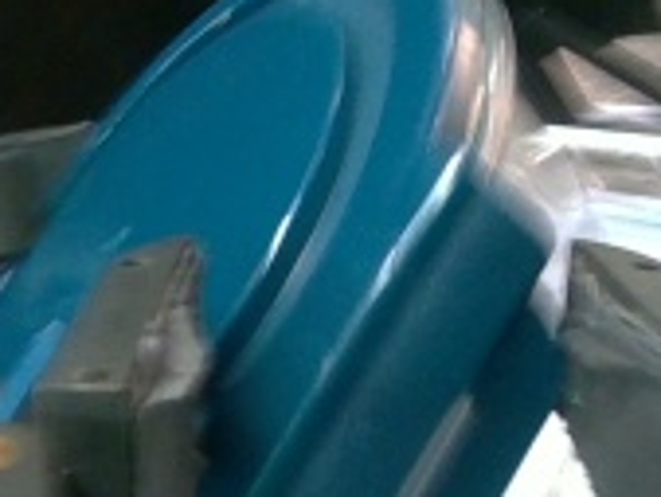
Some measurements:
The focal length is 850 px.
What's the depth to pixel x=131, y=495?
about 7.0 cm
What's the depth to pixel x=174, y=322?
about 8.5 cm
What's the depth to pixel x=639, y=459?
about 8.5 cm
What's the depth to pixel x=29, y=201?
about 20.9 cm
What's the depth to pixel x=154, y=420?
about 7.2 cm
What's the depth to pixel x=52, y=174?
about 21.2 cm
